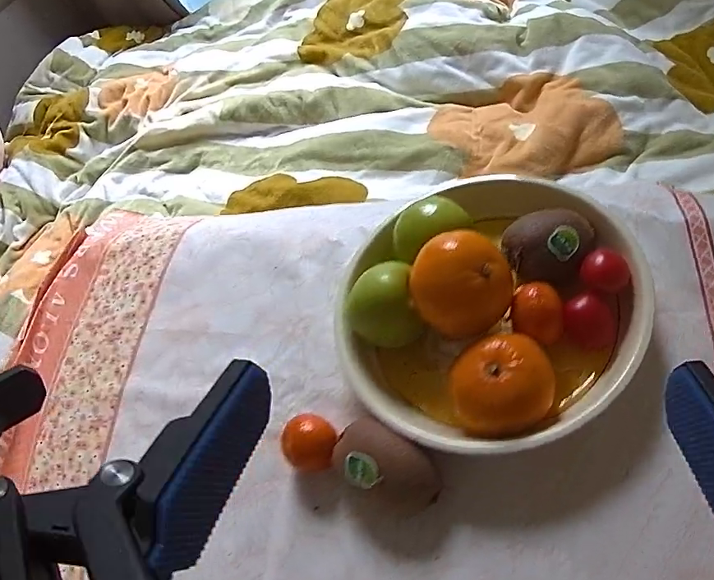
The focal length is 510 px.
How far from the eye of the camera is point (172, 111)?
99.9cm

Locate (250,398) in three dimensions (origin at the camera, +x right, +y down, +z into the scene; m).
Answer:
(-0.025, 0.025, 0.111)

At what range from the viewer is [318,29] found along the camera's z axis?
3.168 ft

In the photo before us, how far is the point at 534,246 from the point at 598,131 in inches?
16.50

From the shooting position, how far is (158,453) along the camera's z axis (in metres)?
0.086

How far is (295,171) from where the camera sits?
2.552 feet

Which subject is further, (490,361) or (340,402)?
(340,402)

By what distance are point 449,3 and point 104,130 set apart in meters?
0.835

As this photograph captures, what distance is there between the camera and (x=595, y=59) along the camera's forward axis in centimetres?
65.1

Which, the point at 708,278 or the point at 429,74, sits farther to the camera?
the point at 429,74

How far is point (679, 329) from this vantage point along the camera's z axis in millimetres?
272

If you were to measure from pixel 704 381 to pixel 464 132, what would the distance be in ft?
2.158

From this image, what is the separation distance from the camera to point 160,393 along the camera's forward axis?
38.6 cm

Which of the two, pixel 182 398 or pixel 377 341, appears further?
pixel 182 398

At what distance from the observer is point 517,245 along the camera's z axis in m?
0.299

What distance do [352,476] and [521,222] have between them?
0.616ft

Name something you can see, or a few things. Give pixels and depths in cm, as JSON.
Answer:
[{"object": "bowl", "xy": [637, 349], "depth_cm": 24.5}, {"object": "small mandarin", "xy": [310, 441], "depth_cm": 29.1}, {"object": "flowered quilt", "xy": [382, 78], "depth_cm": 83.1}, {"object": "kiwi", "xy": [386, 466], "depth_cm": 25.8}]

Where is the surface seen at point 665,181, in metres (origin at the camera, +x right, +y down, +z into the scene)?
(0.376, -0.129, 0.524)
